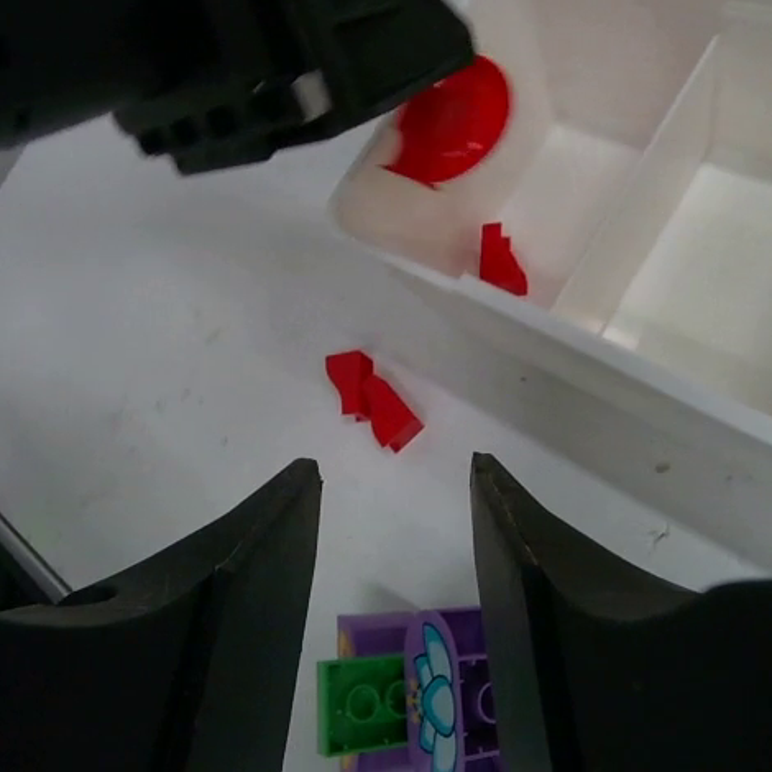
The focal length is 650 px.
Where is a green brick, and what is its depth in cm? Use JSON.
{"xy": [360, 689], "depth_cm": 23.9}
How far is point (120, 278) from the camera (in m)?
0.417
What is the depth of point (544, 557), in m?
0.086
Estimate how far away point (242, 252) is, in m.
0.382
